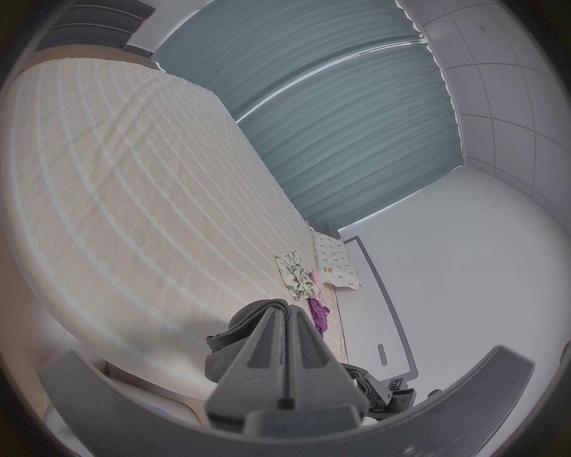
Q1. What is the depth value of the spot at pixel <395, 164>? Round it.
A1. 1.5 m.

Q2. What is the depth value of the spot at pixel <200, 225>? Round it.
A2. 0.4 m.

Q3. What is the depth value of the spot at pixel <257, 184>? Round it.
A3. 0.9 m.

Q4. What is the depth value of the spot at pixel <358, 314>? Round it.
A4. 1.1 m.

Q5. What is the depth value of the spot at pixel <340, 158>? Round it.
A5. 1.6 m.

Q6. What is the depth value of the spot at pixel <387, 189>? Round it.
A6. 1.7 m.

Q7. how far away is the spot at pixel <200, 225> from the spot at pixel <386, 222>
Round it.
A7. 1.9 m.

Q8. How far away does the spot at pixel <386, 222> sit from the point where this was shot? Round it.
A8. 1.6 m.

